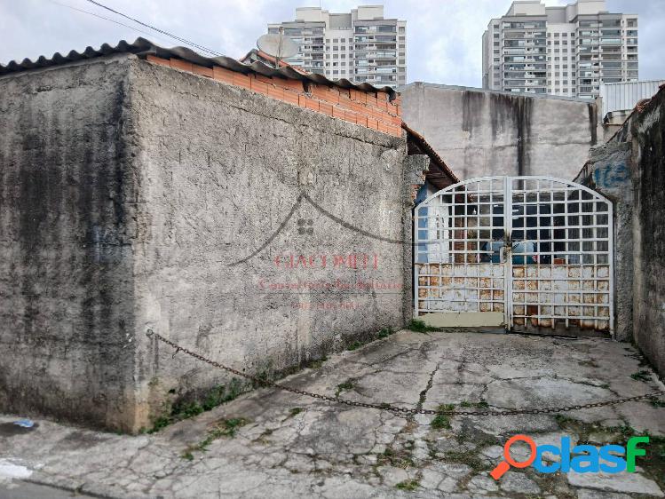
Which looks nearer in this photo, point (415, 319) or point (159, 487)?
point (159, 487)

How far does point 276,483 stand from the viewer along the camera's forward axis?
329cm

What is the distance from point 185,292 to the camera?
14.3ft

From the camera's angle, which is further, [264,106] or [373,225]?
[373,225]

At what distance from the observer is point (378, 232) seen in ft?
23.6

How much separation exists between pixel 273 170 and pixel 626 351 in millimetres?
4977

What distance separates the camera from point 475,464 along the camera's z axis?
3.52 metres

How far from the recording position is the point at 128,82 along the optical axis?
3930 mm

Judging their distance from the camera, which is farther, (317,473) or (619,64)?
(619,64)

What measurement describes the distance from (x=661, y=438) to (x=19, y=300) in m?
5.48

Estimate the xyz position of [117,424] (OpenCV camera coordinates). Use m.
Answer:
(-1.74, 1.42, 3.99)

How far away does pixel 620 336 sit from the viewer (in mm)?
6793

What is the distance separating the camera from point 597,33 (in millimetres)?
68972

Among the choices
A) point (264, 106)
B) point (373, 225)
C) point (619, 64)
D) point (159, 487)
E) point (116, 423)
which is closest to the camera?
point (159, 487)

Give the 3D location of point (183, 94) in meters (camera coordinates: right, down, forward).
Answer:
(-1.31, -1.37, 4.35)

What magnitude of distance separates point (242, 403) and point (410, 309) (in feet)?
12.5

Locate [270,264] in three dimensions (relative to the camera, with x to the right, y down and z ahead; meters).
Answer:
(-0.67, 0.16, 5.29)

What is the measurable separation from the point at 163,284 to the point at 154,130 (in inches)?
50.8

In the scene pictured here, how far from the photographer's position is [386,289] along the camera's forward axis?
738 cm

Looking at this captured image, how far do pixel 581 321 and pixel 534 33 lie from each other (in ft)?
246

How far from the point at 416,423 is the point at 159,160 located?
3132mm

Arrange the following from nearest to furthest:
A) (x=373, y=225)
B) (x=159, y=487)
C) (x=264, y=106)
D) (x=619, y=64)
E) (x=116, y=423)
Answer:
(x=159, y=487) < (x=116, y=423) < (x=264, y=106) < (x=373, y=225) < (x=619, y=64)

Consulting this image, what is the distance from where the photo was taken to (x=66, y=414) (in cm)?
420
